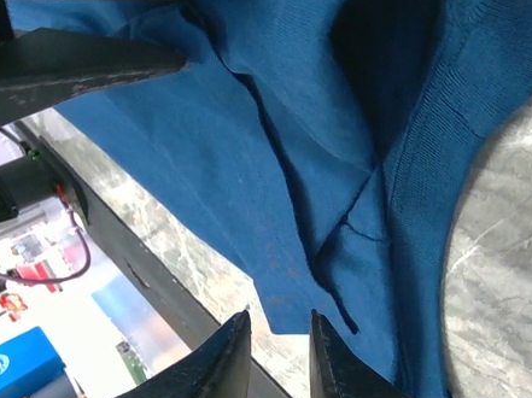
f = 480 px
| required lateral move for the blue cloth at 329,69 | right |
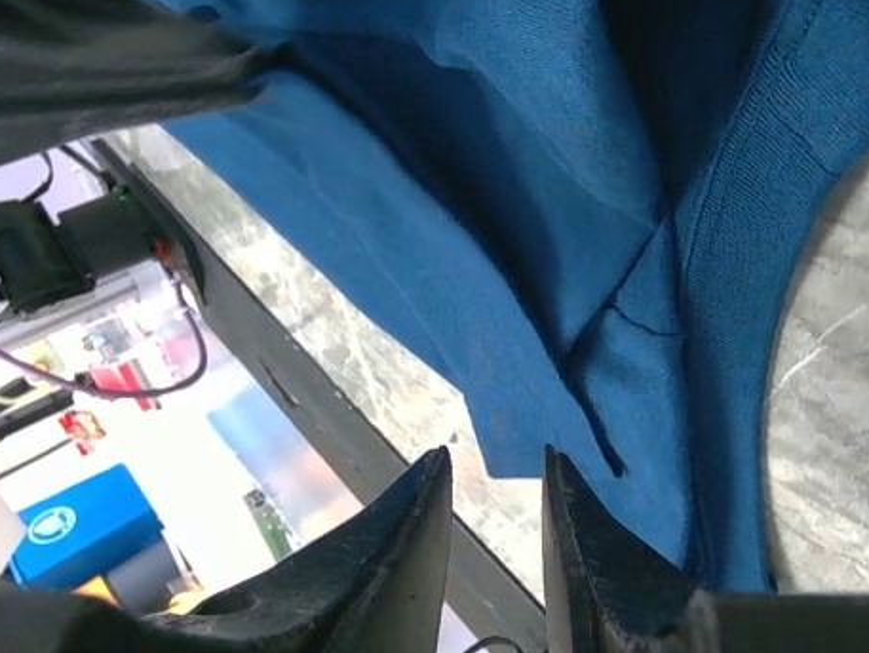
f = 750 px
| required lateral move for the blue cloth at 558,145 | right |
